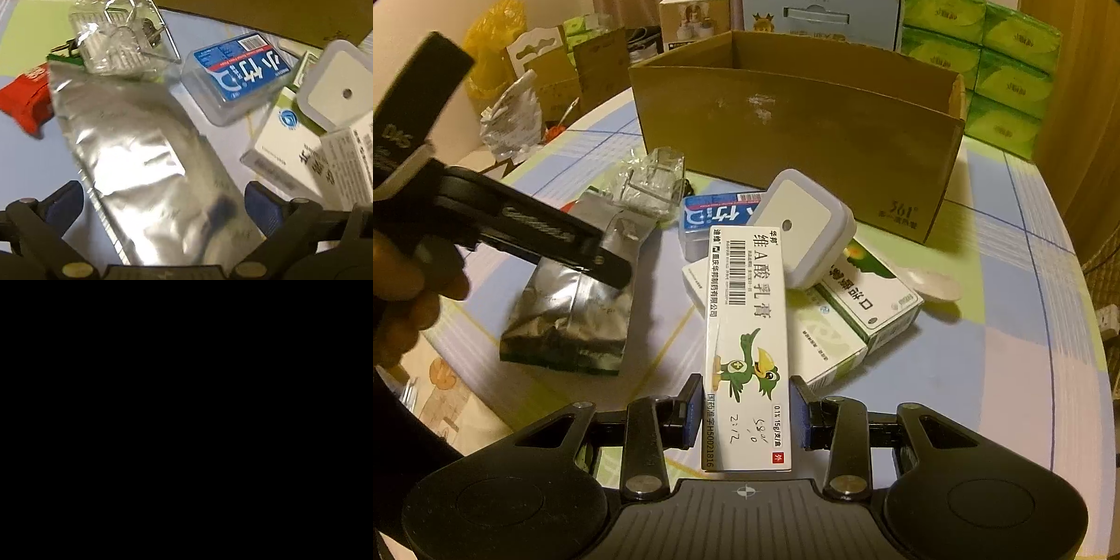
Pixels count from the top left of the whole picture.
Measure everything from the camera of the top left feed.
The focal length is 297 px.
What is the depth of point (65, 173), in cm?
19.5
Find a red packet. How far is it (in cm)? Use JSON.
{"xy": [25, 102], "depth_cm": 18.5}
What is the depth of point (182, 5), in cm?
28.6
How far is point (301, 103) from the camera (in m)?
0.208
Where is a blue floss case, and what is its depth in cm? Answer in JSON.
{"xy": [238, 75], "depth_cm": 22.5}
